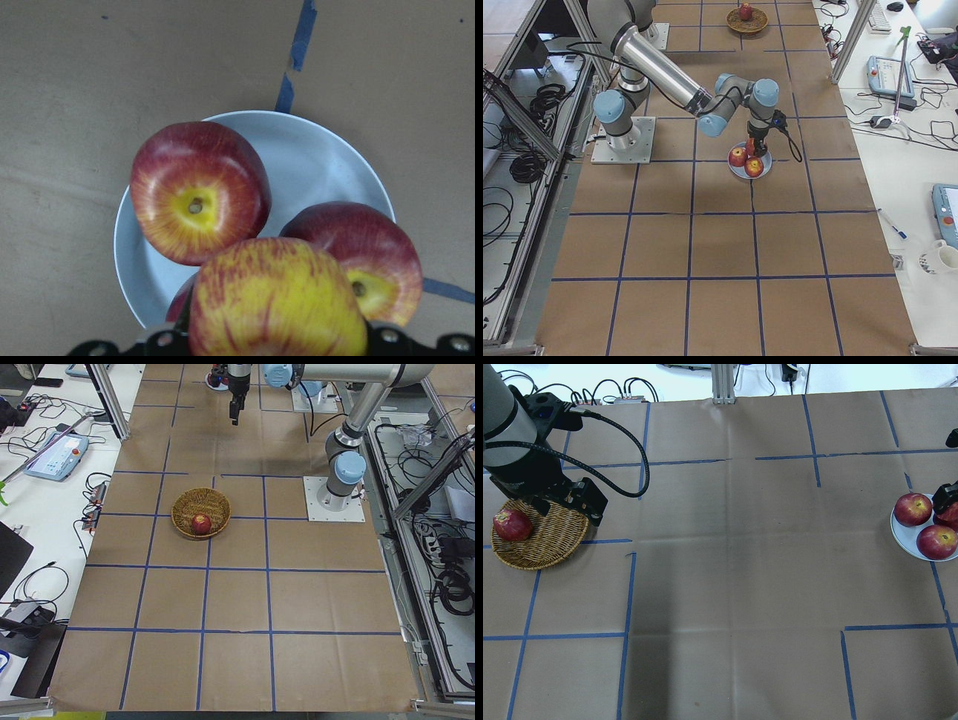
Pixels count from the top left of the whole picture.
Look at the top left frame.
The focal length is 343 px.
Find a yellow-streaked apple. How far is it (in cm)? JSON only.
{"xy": [275, 296], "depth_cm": 10.8}
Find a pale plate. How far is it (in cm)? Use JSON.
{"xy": [326, 162], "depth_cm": 22.2}
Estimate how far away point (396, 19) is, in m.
0.216
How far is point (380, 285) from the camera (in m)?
0.168
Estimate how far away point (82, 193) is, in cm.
24.2
